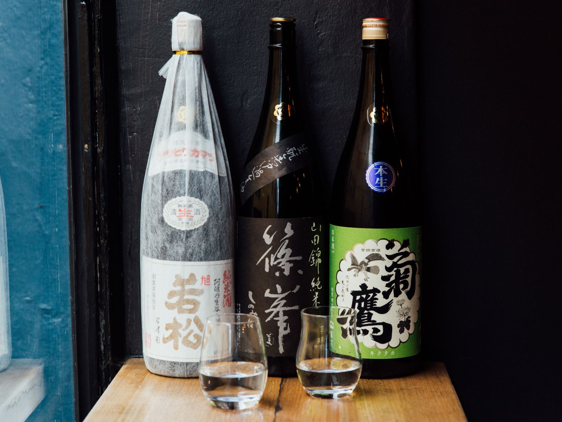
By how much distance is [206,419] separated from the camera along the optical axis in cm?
63

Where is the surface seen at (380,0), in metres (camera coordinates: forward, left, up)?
(0.82, -0.15, 0.31)

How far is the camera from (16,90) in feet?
2.35

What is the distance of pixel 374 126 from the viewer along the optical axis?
2.50 feet

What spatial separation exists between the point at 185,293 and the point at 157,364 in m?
0.11

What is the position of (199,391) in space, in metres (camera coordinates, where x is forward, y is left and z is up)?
(0.71, 0.10, -0.23)

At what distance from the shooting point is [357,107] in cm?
78

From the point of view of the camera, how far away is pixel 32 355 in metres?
0.76

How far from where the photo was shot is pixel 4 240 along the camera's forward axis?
27.8 inches

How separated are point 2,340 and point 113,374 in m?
0.19

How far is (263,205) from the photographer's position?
773 millimetres

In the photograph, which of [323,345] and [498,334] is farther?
[498,334]

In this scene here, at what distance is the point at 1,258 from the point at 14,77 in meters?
0.23

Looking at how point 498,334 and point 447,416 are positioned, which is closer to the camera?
point 447,416

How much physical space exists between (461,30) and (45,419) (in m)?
0.85

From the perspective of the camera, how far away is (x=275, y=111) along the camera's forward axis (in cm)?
78

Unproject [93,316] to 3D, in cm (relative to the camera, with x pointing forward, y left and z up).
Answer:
(82, 28, -16)

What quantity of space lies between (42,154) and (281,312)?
15.9 inches

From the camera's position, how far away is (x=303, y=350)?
0.67 metres

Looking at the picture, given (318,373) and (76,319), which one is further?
(76,319)

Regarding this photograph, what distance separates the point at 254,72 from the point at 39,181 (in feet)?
1.15
